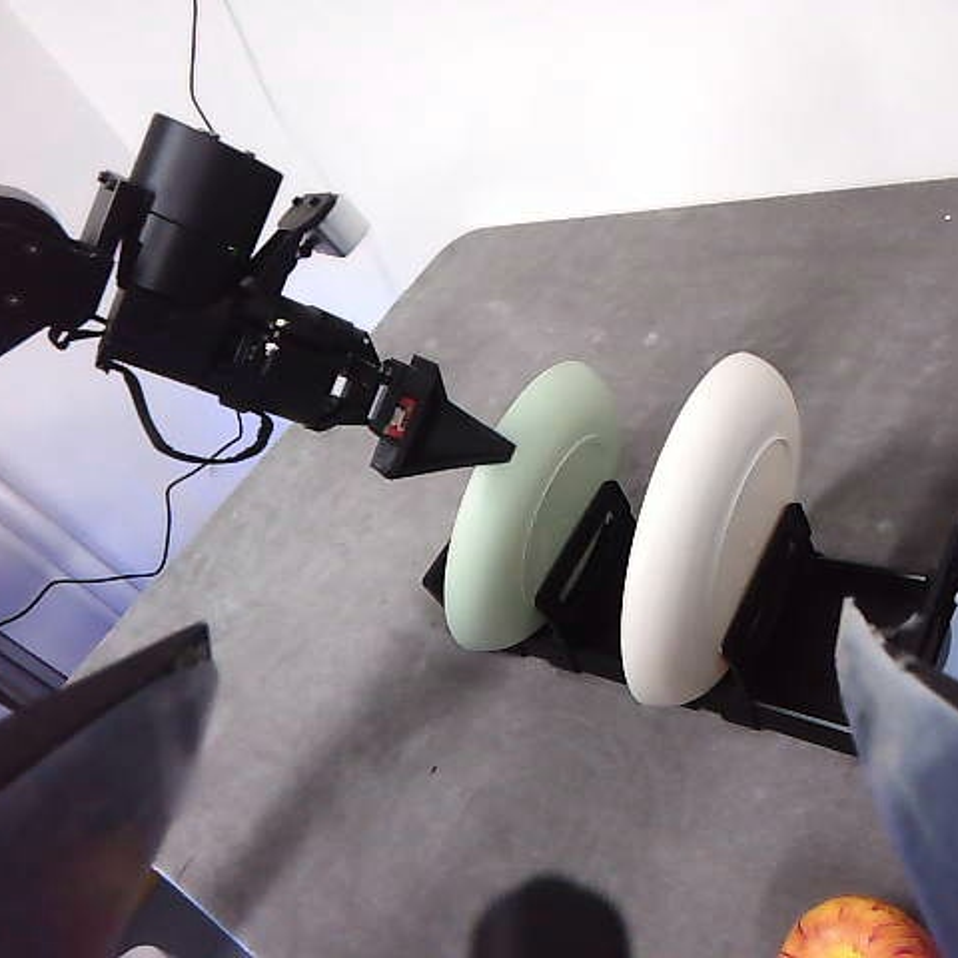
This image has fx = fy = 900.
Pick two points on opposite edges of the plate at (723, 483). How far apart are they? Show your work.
Physical size ≈ 17.5 cm
Opposite edges: (639, 699), (771, 365)
Size in pixels = √((771 - 639)² + (699 - 365)²) = 359 px
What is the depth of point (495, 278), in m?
1.068
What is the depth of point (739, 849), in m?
0.482
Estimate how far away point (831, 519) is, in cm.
59.9
